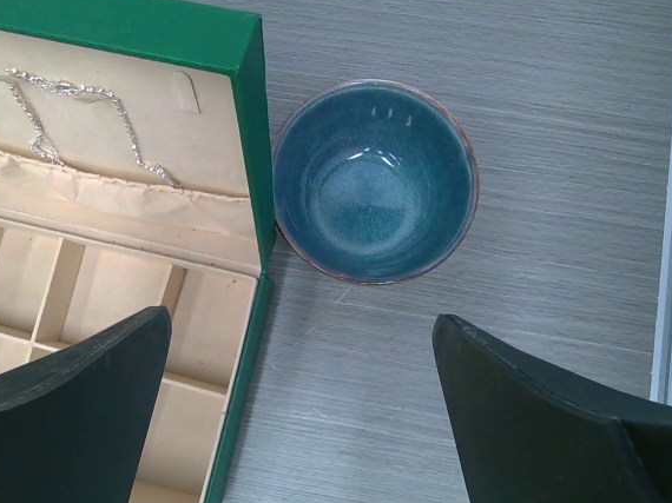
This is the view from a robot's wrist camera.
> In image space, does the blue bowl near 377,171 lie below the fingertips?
No
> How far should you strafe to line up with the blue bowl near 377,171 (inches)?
Right 2.2 in
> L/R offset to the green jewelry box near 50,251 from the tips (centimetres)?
Left 20.4 cm
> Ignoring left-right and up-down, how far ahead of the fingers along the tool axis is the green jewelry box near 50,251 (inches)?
6.4 in
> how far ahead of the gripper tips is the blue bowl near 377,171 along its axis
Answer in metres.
0.205 m
